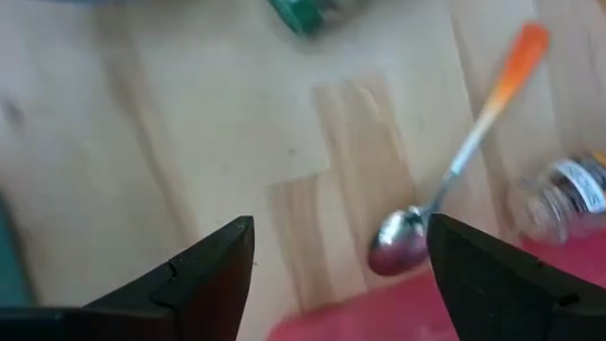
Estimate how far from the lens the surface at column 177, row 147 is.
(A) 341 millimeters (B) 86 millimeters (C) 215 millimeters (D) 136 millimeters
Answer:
(C) 215 millimeters
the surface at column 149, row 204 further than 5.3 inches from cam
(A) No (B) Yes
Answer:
(B) Yes
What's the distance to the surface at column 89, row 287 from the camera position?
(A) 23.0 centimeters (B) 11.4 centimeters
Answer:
(A) 23.0 centimeters
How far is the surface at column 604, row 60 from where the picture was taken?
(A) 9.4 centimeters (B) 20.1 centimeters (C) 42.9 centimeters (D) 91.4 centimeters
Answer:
(B) 20.1 centimeters
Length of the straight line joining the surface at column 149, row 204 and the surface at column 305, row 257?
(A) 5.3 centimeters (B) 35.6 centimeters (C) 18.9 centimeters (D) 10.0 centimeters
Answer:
(D) 10.0 centimeters
